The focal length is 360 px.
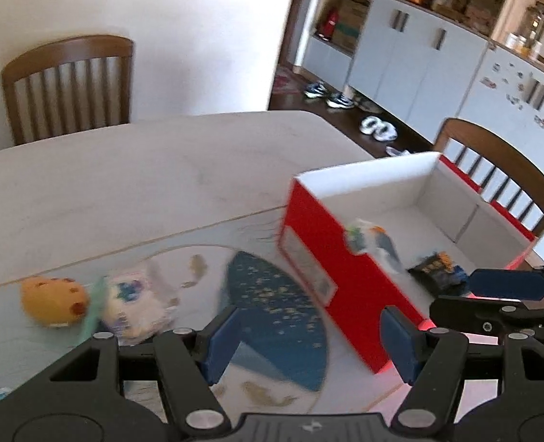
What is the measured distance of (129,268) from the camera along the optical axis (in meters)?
0.397

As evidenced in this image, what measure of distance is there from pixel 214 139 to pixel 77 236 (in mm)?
308

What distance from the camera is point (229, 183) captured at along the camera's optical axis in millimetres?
544

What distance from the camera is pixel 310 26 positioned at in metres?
2.870

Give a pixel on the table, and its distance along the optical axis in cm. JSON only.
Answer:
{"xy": [98, 176], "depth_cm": 50.4}

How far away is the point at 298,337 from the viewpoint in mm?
370

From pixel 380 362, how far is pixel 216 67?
4.128 ft

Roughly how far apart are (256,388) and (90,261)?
9.44 inches

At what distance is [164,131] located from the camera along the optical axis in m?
0.622

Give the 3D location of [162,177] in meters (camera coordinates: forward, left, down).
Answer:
(0.528, 0.166, -0.065)

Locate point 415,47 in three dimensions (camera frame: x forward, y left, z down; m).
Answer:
(2.065, -0.925, -1.162)

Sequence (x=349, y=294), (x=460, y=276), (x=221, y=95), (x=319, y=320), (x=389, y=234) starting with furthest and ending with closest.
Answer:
(x=221, y=95) → (x=389, y=234) → (x=460, y=276) → (x=319, y=320) → (x=349, y=294)

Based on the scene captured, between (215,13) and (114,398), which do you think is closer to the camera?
(114,398)

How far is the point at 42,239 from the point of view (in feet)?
1.305

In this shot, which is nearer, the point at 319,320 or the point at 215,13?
the point at 319,320

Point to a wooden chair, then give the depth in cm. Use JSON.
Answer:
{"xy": [510, 157], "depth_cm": 86.3}

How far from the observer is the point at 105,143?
567 millimetres

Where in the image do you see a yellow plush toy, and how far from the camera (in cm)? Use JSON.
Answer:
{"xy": [55, 303], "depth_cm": 29.6}

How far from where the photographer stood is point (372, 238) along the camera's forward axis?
41.8 centimetres

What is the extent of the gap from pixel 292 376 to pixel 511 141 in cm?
197.1
